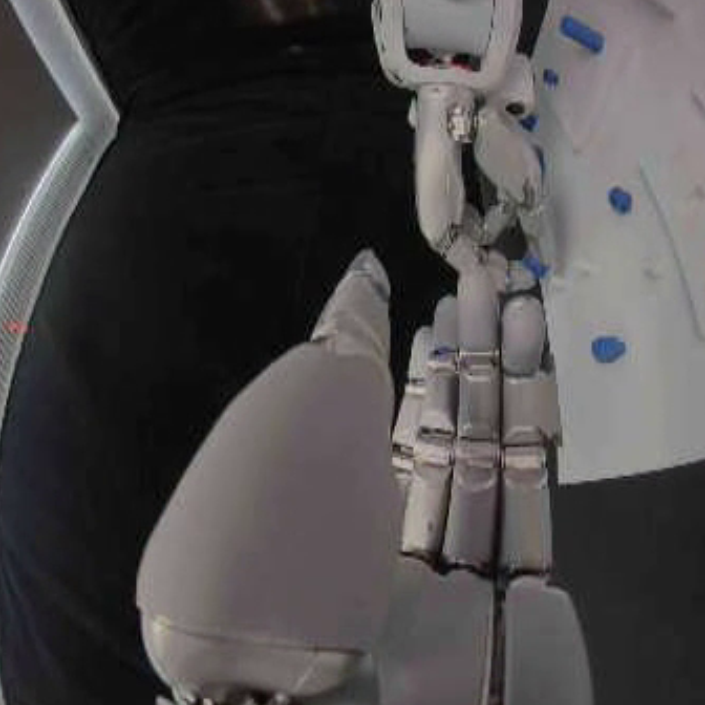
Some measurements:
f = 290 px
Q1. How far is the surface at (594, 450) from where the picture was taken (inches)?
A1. About 6.9 in.

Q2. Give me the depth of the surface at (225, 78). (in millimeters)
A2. About 1148 mm.

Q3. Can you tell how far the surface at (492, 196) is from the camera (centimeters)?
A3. About 43.5 cm.

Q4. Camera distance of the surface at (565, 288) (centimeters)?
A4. About 23.1 cm.

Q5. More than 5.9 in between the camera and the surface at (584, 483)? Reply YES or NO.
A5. YES.

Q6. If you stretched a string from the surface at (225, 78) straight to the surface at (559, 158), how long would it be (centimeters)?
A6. About 159.2 cm.

